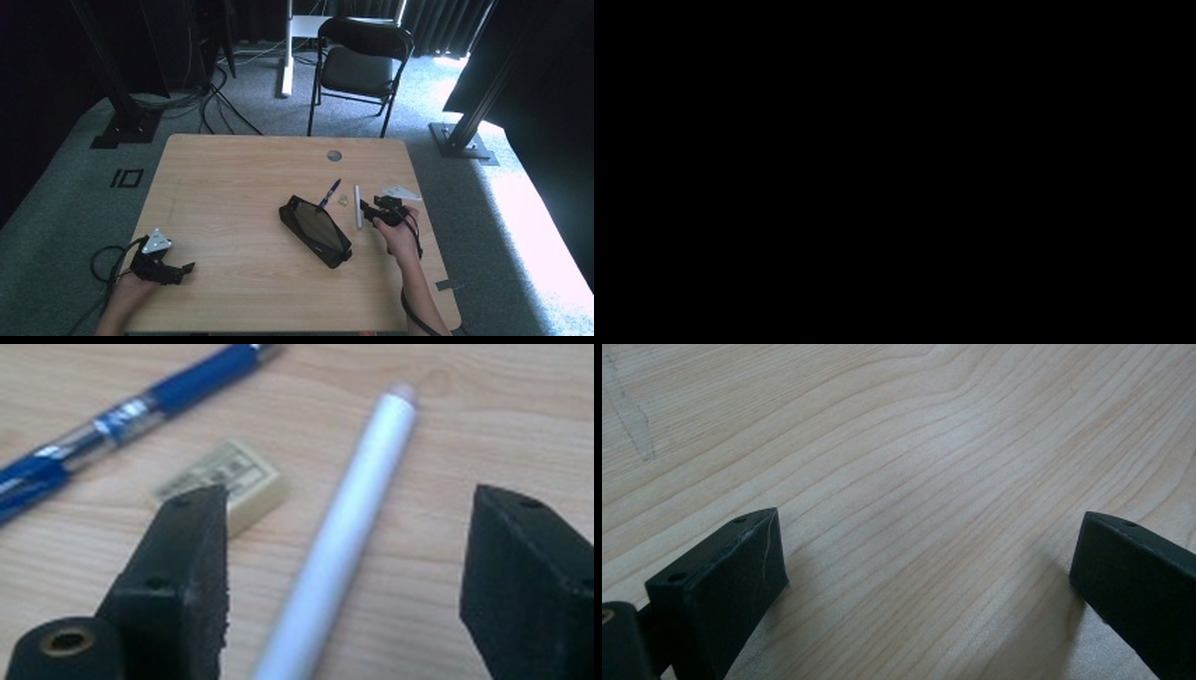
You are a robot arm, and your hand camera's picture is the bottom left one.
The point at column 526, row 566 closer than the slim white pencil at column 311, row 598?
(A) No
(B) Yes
B
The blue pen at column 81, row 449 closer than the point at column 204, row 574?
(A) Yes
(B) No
B
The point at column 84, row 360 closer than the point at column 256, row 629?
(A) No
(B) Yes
A
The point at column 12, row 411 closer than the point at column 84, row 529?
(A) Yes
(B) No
B
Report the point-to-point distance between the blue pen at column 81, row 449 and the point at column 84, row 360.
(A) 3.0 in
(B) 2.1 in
B
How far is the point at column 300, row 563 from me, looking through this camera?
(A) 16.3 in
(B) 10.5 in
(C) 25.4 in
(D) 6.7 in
D
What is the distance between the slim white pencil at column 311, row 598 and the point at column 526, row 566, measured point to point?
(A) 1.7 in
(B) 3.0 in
B
